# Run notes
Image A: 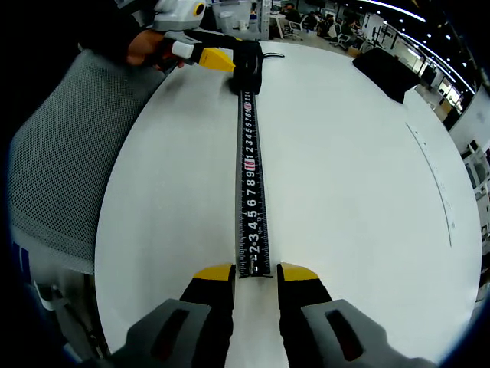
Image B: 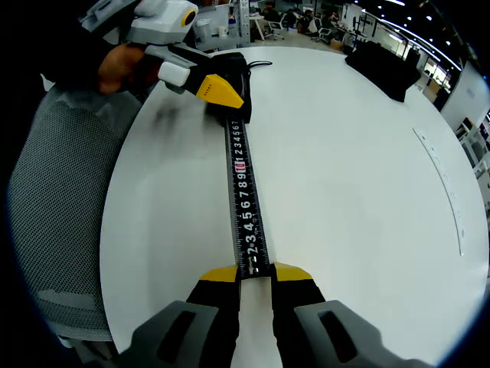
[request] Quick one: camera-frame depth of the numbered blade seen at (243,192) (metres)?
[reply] 0.140
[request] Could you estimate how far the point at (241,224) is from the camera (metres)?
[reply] 0.126
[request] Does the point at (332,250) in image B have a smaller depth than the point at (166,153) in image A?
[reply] yes
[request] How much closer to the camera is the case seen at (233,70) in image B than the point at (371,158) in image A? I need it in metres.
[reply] 0.030
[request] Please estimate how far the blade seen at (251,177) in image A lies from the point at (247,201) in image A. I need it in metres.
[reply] 0.024
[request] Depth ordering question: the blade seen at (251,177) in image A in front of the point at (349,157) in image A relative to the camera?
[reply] yes
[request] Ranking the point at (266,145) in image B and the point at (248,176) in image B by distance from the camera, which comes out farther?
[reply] point at (266,145) in image B
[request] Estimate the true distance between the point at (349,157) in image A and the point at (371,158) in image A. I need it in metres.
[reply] 0.043
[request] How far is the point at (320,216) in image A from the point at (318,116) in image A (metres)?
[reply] 0.152
